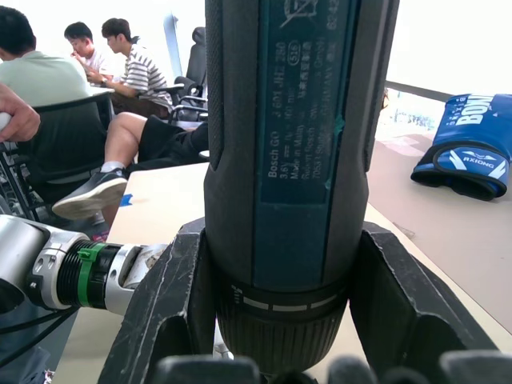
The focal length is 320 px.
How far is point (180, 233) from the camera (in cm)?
7.8
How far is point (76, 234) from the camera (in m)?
0.274
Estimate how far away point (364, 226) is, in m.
0.081
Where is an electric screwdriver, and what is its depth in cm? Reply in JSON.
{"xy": [298, 67], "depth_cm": 5.5}
